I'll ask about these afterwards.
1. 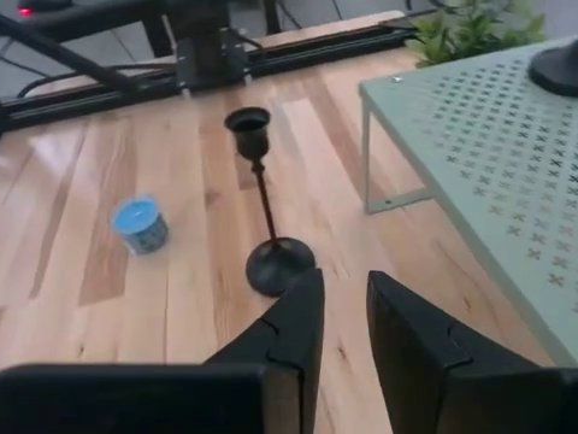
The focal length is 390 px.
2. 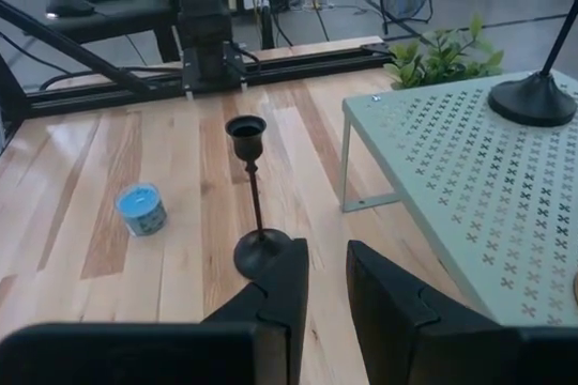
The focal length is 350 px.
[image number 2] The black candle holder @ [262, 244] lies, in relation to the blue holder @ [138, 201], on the right side of it in the image.
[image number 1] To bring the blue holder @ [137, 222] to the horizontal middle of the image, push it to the right.
